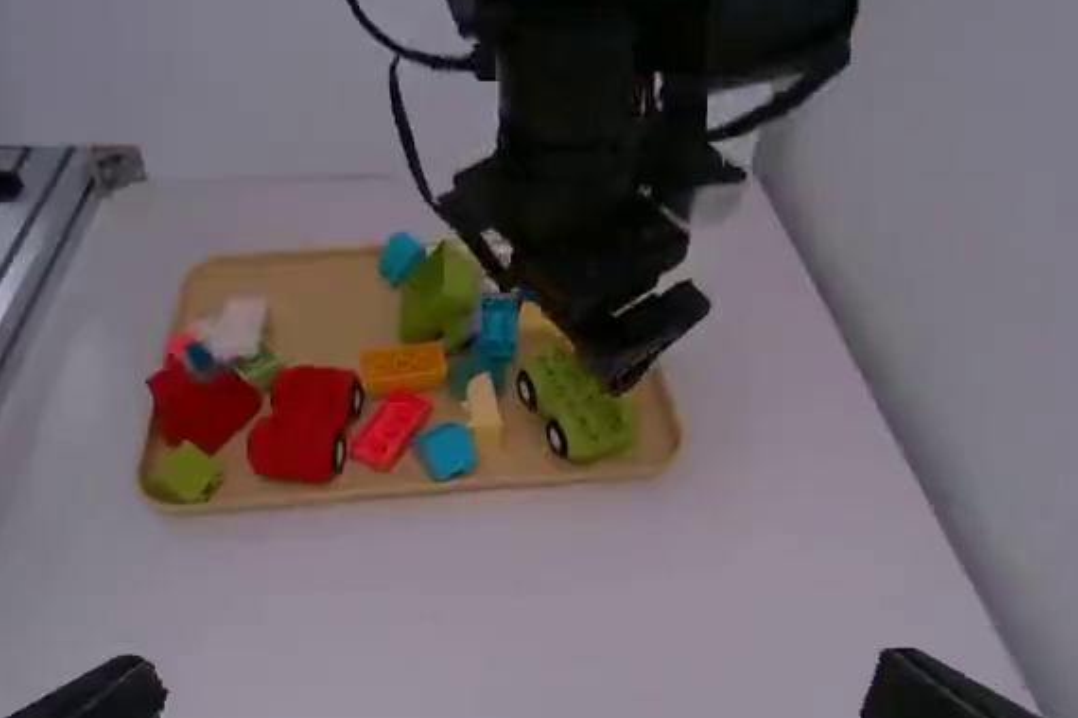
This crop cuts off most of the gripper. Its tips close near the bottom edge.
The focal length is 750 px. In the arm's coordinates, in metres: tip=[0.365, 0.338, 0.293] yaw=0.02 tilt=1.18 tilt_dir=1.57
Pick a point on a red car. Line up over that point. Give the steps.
Red car: at (297, 443)
Going straight down, the gripper lands: below the image
Offset right in the image ~ -0.133 m
Offset up in the image ~ 0.285 m
Image right, in the arm's axes = (cos(yaw), sin(yaw)) = (cos(0.02), sin(0.02)) = (1.000, 0.020)
Image up, in the arm's axes = (-sin(yaw), cos(yaw)) = (-0.020, 1.000)
Move = offset right * image right + offset up * image up = -0.133 * (1.000, 0.020) + 0.285 * (-0.020, 1.000) = (-0.139, 0.282) m
Target = tip + move = (0.365, 0.338) + (-0.139, 0.282) = (0.226, 0.620) m
Distance to move = sqrt((-0.139)**2 + 0.282**2) = 0.314 m
Lined up before the move (within 0.02 m)? 0.314 >= 0.02, so no
